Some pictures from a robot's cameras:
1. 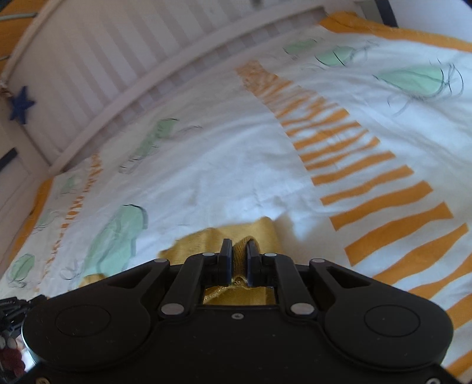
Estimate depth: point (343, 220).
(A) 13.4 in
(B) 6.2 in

(B) 6.2 in

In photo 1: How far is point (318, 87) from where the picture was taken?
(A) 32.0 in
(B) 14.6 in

(B) 14.6 in

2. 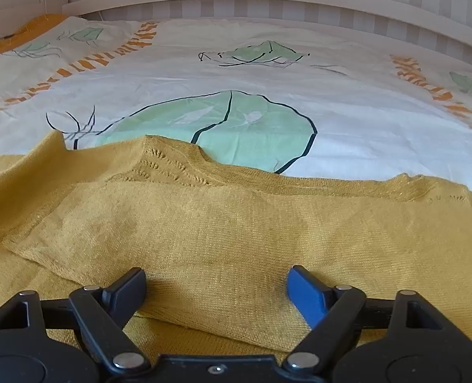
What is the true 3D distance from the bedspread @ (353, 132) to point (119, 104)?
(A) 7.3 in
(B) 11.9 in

(B) 11.9 in

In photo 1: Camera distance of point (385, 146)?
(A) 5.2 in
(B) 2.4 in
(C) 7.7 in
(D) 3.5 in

(C) 7.7 in

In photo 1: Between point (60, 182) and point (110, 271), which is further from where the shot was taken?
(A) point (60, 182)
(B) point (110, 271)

(A) point (60, 182)

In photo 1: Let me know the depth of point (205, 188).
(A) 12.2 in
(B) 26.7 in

(A) 12.2 in

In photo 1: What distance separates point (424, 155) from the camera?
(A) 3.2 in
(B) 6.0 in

(B) 6.0 in

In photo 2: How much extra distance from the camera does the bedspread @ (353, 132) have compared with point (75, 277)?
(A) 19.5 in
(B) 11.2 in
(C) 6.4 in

(C) 6.4 in

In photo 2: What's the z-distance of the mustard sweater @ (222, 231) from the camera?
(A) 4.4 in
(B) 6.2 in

(B) 6.2 in

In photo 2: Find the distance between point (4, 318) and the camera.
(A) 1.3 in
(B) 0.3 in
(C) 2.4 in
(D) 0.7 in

(C) 2.4 in

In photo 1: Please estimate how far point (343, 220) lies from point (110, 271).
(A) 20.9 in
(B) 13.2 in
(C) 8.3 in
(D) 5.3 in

(B) 13.2 in

